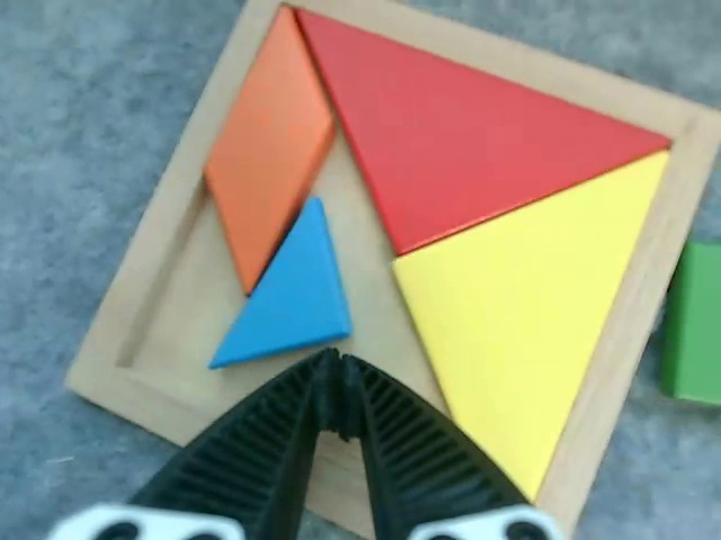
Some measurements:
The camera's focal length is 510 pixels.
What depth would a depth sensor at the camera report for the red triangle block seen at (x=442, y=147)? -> 0.122 m.
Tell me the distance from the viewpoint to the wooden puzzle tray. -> 0.130 m.
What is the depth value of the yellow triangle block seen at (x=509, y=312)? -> 0.116 m.
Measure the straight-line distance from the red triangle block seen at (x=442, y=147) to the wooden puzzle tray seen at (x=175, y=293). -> 0.076 m.
